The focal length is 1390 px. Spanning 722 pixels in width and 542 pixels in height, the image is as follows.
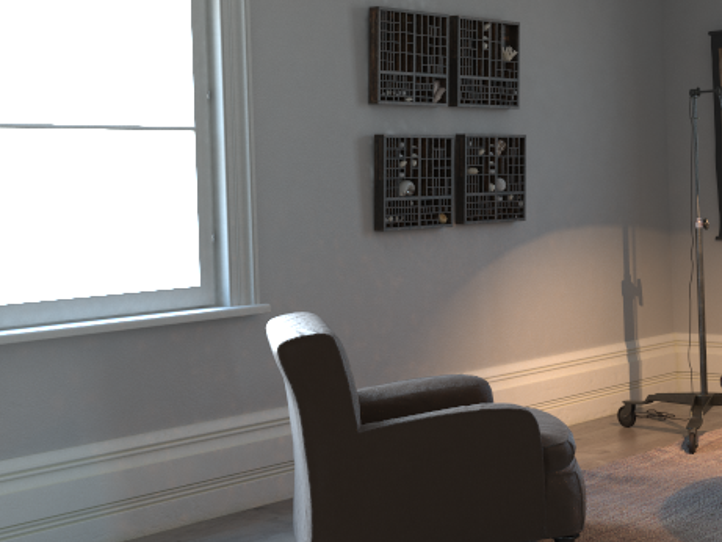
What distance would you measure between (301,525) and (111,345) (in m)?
1.08

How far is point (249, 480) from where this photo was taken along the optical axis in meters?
5.40

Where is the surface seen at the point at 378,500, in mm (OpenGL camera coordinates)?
(51, -661, -4059)

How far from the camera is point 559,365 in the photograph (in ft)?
22.7

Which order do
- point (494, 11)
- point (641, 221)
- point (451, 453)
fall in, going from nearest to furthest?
point (451, 453), point (494, 11), point (641, 221)

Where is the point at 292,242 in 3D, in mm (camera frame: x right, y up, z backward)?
(-276, 118, -5590)

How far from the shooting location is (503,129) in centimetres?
660

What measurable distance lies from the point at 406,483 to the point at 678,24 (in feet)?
14.3

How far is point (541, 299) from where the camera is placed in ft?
22.4

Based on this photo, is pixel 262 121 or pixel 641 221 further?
pixel 641 221

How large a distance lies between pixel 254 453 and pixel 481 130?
199 cm

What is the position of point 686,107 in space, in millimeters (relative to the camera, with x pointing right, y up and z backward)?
(1805, 906, -7603)

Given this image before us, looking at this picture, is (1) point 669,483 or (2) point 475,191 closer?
(1) point 669,483

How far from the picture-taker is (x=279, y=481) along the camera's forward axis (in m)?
5.50

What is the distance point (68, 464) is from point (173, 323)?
62cm

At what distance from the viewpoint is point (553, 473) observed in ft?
13.6

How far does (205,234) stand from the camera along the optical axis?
5310 mm

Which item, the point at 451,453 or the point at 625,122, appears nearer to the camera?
the point at 451,453

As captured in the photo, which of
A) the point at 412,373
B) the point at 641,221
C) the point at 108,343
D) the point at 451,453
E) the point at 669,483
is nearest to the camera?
the point at 451,453

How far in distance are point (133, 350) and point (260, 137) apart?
1.01 meters

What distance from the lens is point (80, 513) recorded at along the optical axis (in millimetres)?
4826

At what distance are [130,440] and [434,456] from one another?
140 centimetres

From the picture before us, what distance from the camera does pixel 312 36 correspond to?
18.6 feet
